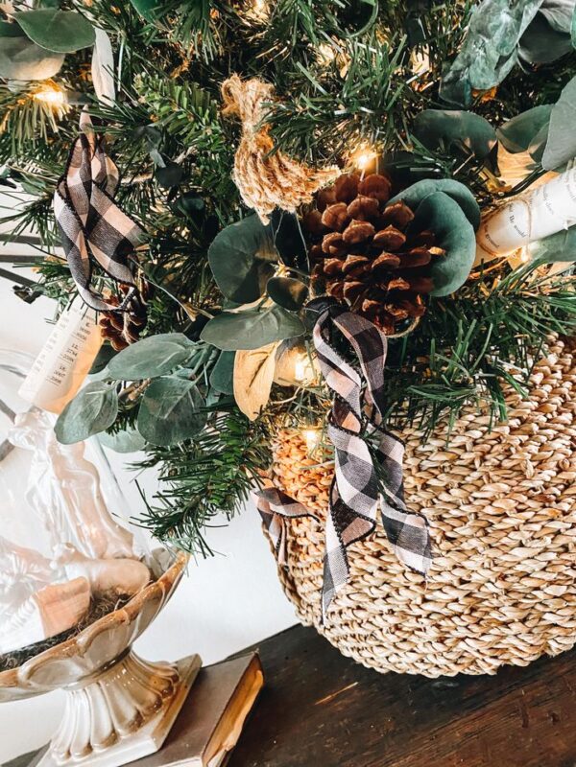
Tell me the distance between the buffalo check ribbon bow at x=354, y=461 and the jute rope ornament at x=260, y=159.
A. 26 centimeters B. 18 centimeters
B

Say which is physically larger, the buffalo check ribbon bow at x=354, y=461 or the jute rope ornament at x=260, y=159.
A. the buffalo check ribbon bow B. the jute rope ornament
A

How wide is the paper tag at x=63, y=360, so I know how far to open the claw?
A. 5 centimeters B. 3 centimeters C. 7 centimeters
B

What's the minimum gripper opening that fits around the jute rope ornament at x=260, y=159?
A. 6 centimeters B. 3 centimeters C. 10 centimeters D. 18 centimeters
A

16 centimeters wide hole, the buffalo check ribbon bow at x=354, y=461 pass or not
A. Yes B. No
A

